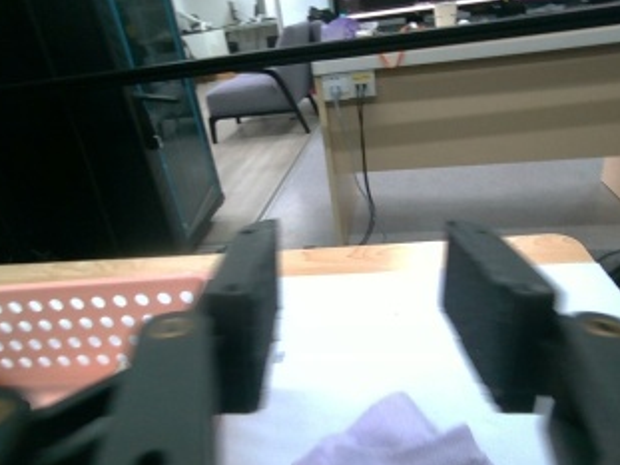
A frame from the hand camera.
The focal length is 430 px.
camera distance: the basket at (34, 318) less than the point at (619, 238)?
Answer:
yes
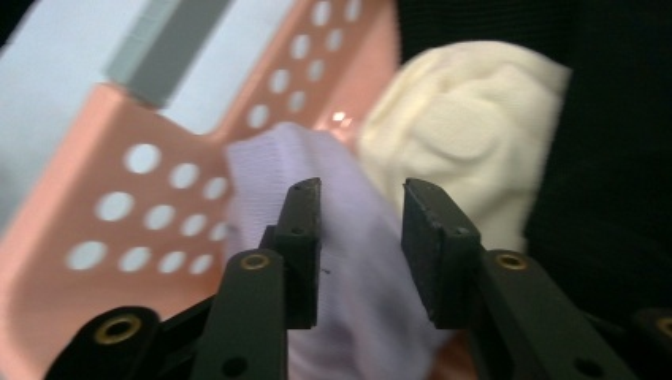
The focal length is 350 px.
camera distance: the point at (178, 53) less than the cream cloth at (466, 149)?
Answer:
yes
